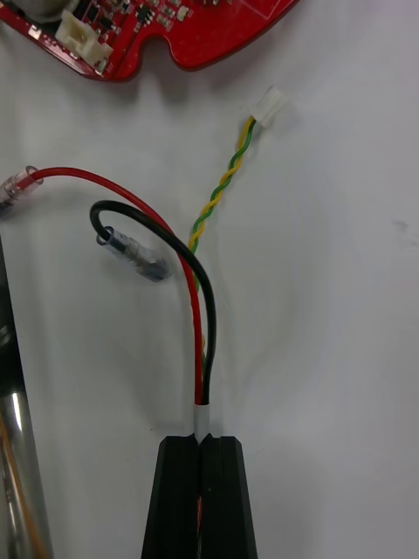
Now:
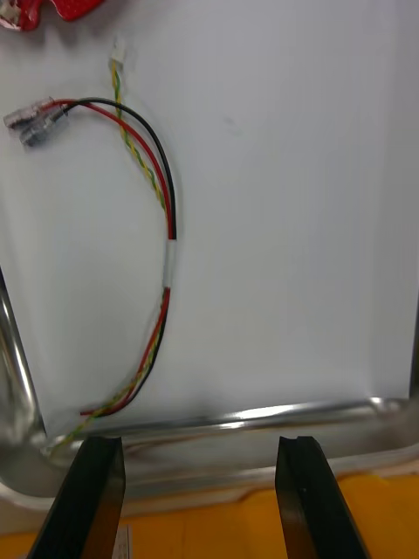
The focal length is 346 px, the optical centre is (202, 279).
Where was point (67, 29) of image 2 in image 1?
[174, 78]
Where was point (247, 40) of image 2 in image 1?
out of view
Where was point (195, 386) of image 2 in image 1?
out of view
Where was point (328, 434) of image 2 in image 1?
out of view
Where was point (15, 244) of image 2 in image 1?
[54, 373]
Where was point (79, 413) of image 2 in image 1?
out of view
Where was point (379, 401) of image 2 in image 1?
out of view
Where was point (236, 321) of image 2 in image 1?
[358, 499]
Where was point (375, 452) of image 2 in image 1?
out of view
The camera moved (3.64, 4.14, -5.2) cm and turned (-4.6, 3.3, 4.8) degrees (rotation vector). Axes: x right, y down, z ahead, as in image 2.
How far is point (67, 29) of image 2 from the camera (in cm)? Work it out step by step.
Same point in image 1: (174, 78)
Lens distortion: small
With the camera's turn undone = (174, 78) rotated by (4.6, -3.3, -4.8) degrees = (133, 41)
Parallax in x = 133 − 67 = 66 px
Pixels from centre = 133 − 202 = -69 px
Depth = (focal length × move right − pixels from centre × move ahead) ÷ parallax = (346 × 3.64 − (-69) × (-5.2)) ÷ 66 = (1259.44 − 358.8) ÷ 66 = 900.64 ÷ 66 = 13.6 cm
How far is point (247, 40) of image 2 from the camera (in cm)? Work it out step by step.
Same point in image 1: out of view, so can't triangulate
Estimated depth ≈ 14.0 cm
